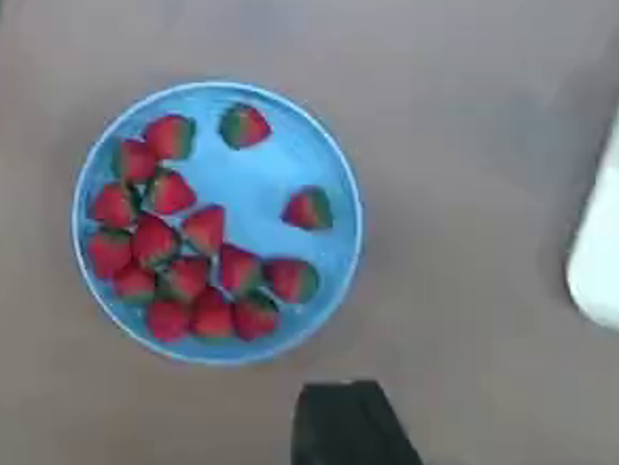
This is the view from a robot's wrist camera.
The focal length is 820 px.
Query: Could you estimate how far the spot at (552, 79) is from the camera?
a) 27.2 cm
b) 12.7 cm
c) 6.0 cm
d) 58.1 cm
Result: d
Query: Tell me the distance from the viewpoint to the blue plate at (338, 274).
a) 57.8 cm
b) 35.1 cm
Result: a
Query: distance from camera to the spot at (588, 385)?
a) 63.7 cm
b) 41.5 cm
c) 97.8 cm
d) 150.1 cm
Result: a
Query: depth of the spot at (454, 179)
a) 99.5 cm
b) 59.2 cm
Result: b
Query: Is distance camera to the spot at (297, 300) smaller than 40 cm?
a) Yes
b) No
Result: b
